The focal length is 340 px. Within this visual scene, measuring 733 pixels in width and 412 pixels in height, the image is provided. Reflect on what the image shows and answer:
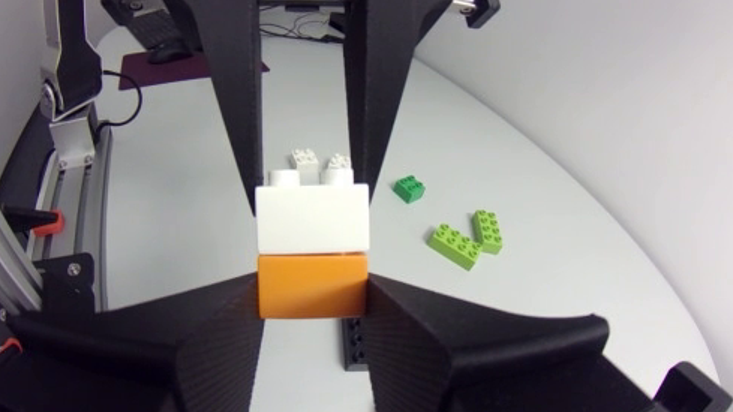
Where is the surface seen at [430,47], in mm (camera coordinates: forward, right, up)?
(995, 219, 500)

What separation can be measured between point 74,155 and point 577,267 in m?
0.742

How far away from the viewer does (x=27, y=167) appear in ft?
3.700

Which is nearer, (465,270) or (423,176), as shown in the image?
(465,270)

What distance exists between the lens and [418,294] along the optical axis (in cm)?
7.7

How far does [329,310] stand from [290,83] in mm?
680

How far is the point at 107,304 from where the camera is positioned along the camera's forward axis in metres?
0.245

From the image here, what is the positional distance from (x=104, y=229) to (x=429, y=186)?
447mm

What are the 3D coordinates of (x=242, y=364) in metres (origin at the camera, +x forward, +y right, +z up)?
(0.071, -0.028, -0.038)

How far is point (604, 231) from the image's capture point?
1.846 feet

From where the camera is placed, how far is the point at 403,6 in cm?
9.5

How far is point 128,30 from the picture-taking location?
2.717 feet

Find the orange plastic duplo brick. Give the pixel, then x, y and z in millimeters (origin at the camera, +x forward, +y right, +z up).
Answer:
[312,282], at (93, -15, -21)

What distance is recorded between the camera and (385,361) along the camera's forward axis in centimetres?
7.2

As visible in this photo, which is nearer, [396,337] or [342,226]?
[396,337]

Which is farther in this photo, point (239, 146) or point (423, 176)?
point (423, 176)

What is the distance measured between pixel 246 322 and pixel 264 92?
63.8 centimetres

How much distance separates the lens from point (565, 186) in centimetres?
64.8
